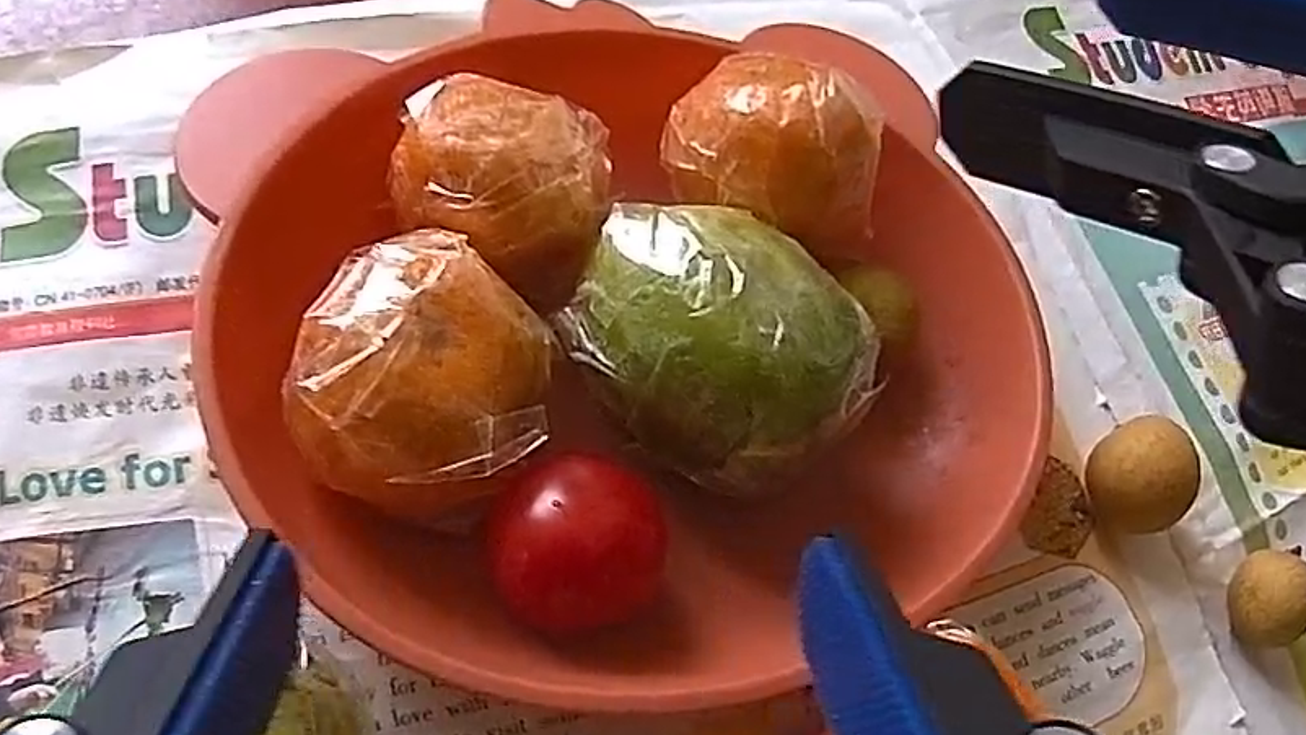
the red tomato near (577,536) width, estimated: 2.8 cm.
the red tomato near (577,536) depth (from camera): 14.7 cm.
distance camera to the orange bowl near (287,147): 17.5 cm.
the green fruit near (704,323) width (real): 5.1 cm.
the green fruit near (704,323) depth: 15.5 cm.
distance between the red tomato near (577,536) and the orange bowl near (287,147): 8.6 cm.
